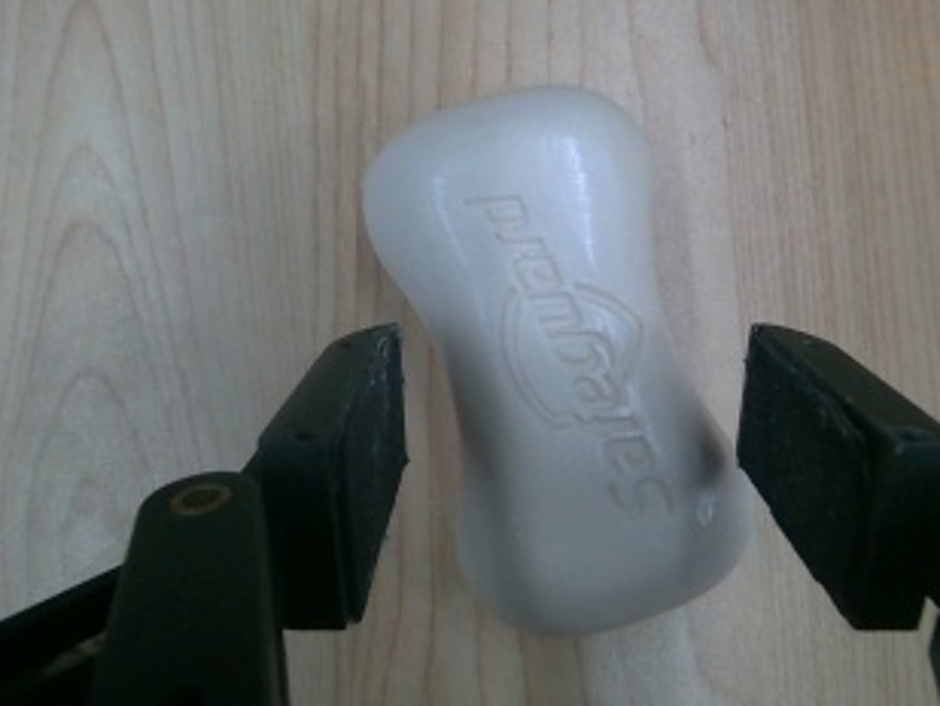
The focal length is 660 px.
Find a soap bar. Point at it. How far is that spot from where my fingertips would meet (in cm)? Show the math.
Where the fingertips would meet: pixel (574, 378), depth ≈ 11.2 cm
Soap bar: pixel (570, 387), depth ≈ 10.2 cm
Ahead = object depth - fingertip depth = 10.2 - 11.2 = -1.0 cm
Right of the fingertips ≈ -0.1 cm
Down from the fingertips ≈ 0.1 cm
Total distance = √(ahead² + right² + down²) = √((-1.0)² + (-0.1)² + 0.1²) = 1.0 cm
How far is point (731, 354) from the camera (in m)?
0.14
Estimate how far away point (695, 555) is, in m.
0.10
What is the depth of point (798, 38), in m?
0.14
